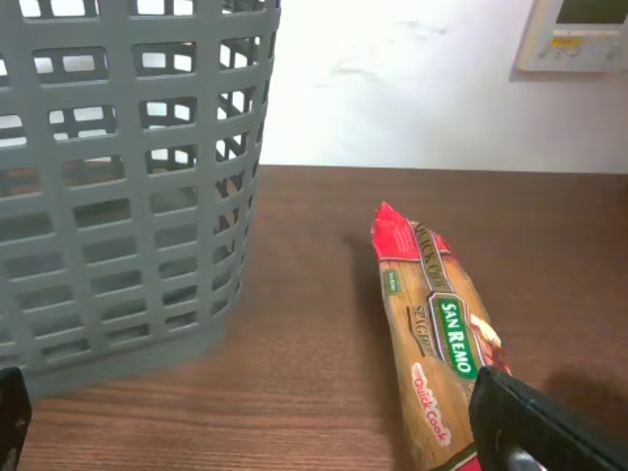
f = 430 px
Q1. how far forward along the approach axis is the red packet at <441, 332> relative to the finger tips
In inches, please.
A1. 6.3

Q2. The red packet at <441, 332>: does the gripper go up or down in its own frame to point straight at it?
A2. down

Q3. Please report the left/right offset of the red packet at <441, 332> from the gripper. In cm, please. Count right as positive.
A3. +12.4

